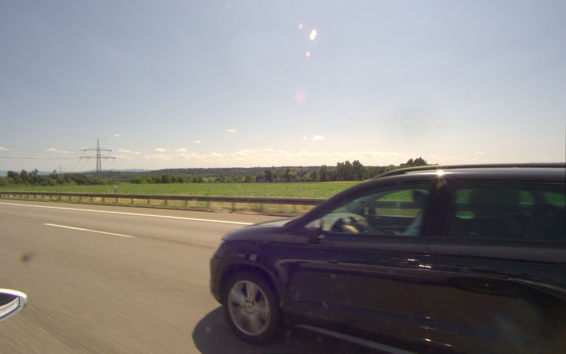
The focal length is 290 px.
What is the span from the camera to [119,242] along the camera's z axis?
7481 millimetres

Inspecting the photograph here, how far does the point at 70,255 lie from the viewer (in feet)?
20.2

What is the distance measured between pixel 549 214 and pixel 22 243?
10.3 m

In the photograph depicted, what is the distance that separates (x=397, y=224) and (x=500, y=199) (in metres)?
1.21

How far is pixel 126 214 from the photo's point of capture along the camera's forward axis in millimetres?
14923

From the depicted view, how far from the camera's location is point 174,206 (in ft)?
59.1

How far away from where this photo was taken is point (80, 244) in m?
7.23

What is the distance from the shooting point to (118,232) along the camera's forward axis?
916 centimetres

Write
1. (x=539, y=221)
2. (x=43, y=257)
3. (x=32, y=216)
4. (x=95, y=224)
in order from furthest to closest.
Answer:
(x=32, y=216)
(x=95, y=224)
(x=43, y=257)
(x=539, y=221)

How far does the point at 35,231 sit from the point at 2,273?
17.7 ft

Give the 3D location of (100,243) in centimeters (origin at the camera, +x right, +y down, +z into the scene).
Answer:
(-466, 150, 737)

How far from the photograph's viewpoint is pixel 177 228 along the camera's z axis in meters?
10.1

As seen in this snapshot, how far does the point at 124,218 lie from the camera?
42.7 ft

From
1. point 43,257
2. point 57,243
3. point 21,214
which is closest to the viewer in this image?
point 43,257

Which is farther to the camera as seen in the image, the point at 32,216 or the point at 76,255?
the point at 32,216

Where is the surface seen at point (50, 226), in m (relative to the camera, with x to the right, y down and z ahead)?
(-8.36, 1.53, 10.40)

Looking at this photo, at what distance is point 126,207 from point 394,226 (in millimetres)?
19591

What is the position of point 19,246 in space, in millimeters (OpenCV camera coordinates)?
(-6409, 1499, 7040)

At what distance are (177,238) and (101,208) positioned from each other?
12.9 m

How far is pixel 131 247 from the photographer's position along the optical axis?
6944 millimetres

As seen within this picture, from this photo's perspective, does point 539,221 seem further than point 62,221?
No

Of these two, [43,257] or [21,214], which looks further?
[21,214]

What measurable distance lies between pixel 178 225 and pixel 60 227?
13.3ft
